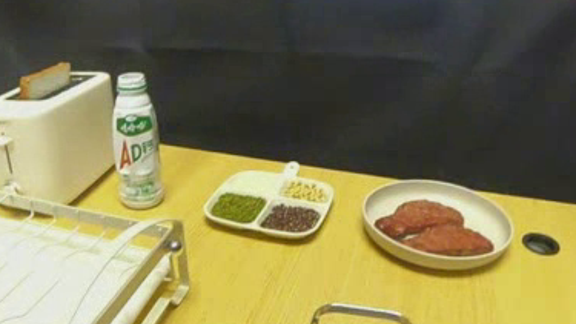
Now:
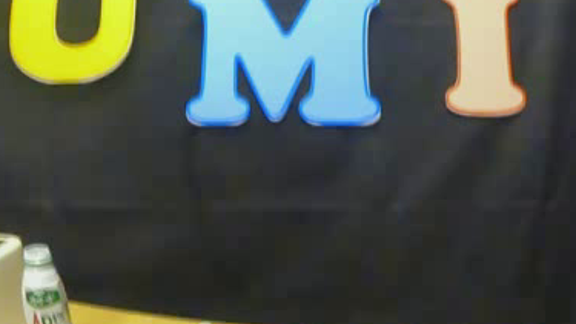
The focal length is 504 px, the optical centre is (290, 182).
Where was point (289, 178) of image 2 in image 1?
[381, 27]
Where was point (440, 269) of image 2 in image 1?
[523, 137]
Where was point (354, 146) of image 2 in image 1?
[447, 2]
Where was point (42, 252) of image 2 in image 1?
[136, 79]
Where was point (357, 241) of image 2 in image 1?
[446, 99]
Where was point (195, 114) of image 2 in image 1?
out of view
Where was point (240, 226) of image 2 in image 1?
[331, 75]
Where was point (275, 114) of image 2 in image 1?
out of view
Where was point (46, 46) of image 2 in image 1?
out of view
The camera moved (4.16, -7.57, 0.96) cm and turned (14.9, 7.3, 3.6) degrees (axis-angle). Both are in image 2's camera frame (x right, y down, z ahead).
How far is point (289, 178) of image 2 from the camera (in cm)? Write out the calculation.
Match in image 1: (381, 27)
Lens distortion: too large to triangulate
Depth ~ 89.5 cm
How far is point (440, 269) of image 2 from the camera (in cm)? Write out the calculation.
Match in image 1: (523, 137)
Lens distortion: too large to triangulate
Depth ~ 92.1 cm
